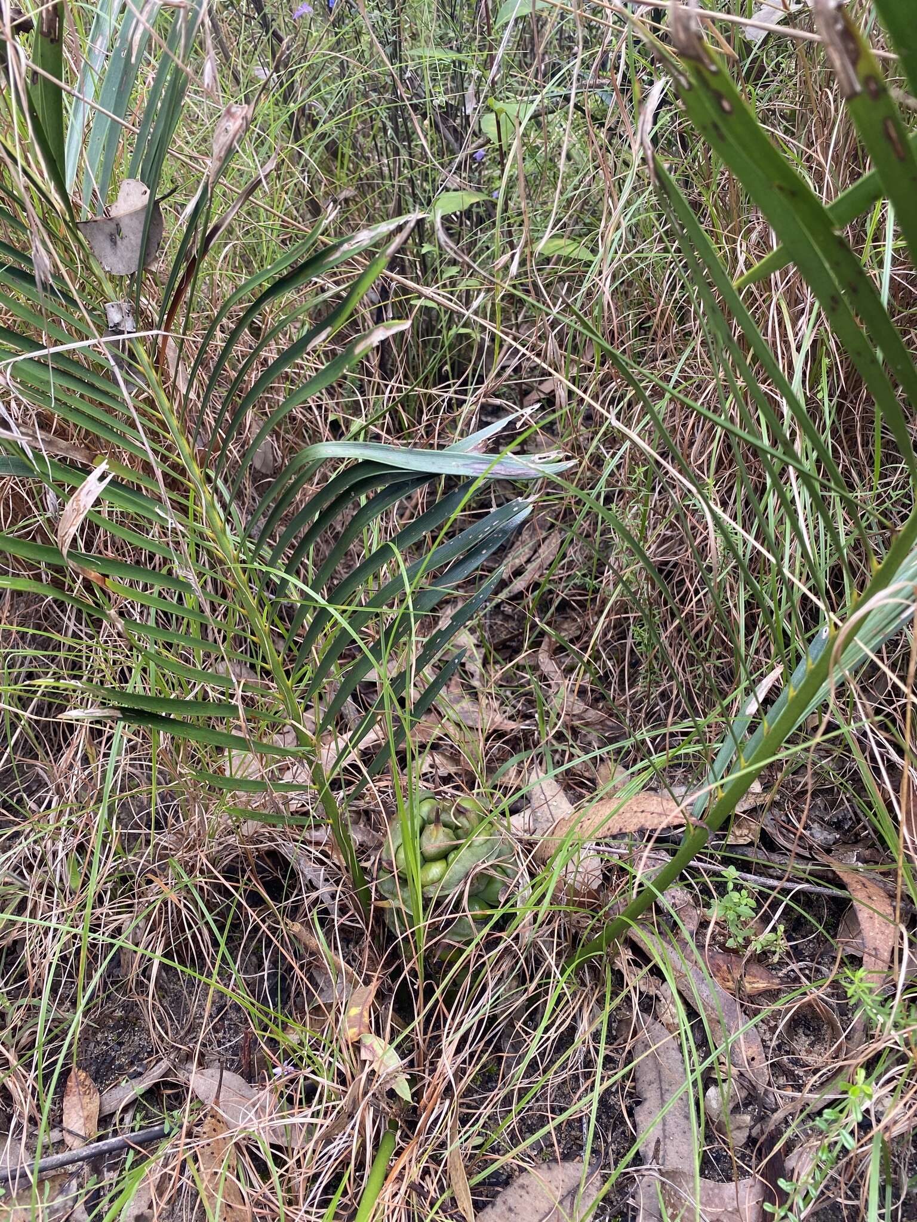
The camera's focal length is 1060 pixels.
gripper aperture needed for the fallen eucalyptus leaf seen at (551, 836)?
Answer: 0.033 m wide.
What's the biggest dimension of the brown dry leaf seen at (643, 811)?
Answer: Probably 0.129 m.
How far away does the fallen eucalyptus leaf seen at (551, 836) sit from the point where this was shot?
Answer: About 0.654 m from the camera.
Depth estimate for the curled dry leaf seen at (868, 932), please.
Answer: That's 0.631 m.
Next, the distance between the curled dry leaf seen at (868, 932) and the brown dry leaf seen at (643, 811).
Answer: ~0.148 m
